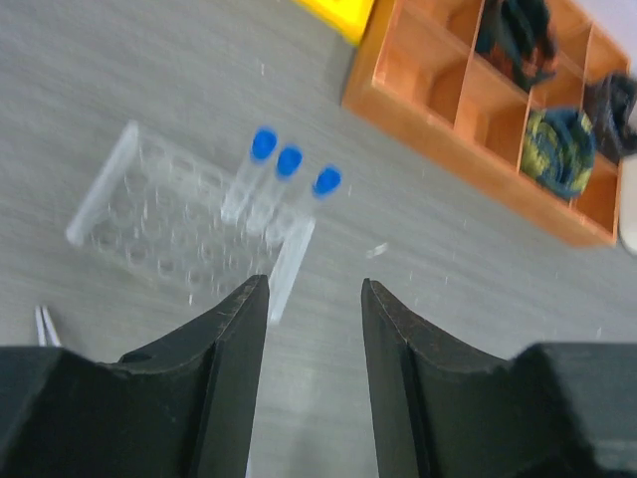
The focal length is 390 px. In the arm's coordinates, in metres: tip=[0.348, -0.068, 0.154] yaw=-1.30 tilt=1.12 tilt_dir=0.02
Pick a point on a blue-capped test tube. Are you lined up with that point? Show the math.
Blue-capped test tube: pixel (251, 173)
Spot straight below the gripper: (218, 295)
Offset right in the image ≈ 0.019 m
Offset up in the image ≈ 0.091 m
Image right, in the arm's axes = (cos(yaw), sin(yaw)) = (cos(-1.30), sin(-1.30)) = (0.267, -0.964)
Image up, in the arm's axes = (-sin(yaw), cos(yaw)) = (0.964, 0.267)
Move = offset right × image right + offset up × image up = 0.019 × (0.267, -0.964) + 0.091 × (0.964, 0.267) = (0.093, 0.006) m
New position = tip + move = (0.348, -0.068) + (0.093, 0.006) = (0.441, -0.062) m
Distance to move = √(0.093² + 0.006²) = 0.093 m
Lined up (within 0.02 m)? 0.093 ≥ 0.02, so no
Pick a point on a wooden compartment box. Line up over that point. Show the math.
Wooden compartment box: pixel (419, 84)
Spot straight below the gripper: (218, 295)
Offset right in the image ≈ 0.181 m
Offset up in the image ≈ 0.210 m
Image right, in the arm's axes = (cos(yaw), sin(yaw)) = (cos(-1.30), sin(-1.30)) = (0.267, -0.964)
Image up, in the arm's axes = (-sin(yaw), cos(yaw)) = (0.964, 0.267)
Move = offset right × image right + offset up × image up = 0.181 × (0.267, -0.964) + 0.210 × (0.964, 0.267) = (0.251, -0.118) m
New position = tip + move = (0.348, -0.068) + (0.251, -0.118) = (0.599, -0.186) m
Distance to move = √(0.251² + (-0.118)²) = 0.277 m
Lined up before moving (within 0.02 m)? 0.277 ≥ 0.02, so no
